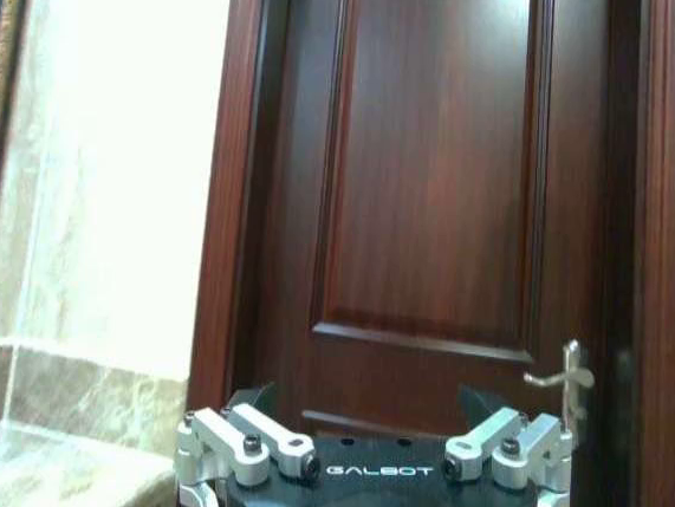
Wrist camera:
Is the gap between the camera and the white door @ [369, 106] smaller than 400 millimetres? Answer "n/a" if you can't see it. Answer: n/a
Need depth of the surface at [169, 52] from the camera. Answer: 803 millimetres
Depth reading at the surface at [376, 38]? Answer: 826 millimetres
